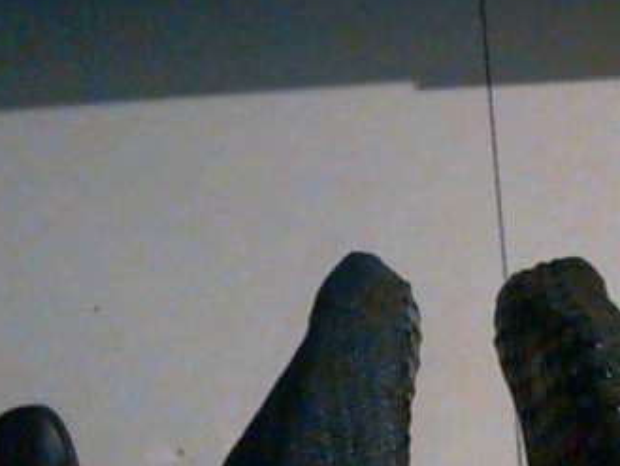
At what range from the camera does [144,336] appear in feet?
2.249

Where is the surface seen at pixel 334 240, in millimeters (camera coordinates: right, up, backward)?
(22, -7, -671)

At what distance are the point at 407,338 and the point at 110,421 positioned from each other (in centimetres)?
63.8

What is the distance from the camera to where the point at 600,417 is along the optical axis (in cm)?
6.5

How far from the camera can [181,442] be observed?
66.6 centimetres

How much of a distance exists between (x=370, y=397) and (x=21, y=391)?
27.10 inches

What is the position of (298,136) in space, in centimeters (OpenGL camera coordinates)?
(-0.9, 8.7, -69.1)

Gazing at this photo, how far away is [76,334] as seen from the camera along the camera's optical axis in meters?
0.696

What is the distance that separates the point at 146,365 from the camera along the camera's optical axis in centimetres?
68.1

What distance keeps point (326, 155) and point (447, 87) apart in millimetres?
126

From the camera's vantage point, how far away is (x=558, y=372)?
7.4 cm

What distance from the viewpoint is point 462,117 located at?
2.194ft

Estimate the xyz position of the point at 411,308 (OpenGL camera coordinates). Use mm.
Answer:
(13, -10, -95)

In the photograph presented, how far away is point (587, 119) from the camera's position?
0.652 metres

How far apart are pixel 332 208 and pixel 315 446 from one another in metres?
0.612

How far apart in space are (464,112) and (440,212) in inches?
3.72

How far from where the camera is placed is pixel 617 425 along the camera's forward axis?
0.064m
